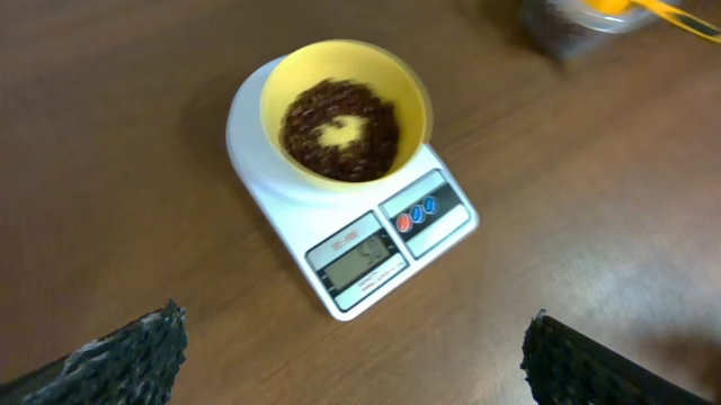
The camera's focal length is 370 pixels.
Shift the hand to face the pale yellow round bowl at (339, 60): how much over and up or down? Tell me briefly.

Correction is 1.7 cm left and 4.6 cm up.

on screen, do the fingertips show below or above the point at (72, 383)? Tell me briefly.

The fingertips appear above the point at (72, 383) in the 2D image.

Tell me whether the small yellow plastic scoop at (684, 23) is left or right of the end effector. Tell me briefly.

Should be right.

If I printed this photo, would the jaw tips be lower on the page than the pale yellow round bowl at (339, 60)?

Yes.

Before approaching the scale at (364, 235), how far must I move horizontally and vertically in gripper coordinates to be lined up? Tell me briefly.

The gripper should go 0.3 cm right and 8.3 cm down.

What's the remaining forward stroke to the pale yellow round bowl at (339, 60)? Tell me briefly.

24.4 cm ahead.

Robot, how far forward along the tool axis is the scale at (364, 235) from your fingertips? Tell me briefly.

Something like 18.6 cm.

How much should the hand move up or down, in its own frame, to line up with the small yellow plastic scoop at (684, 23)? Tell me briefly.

It's 7.5 cm up in the gripper's frame.

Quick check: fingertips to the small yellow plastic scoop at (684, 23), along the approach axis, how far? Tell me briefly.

The small yellow plastic scoop at (684, 23): 31.0 cm.

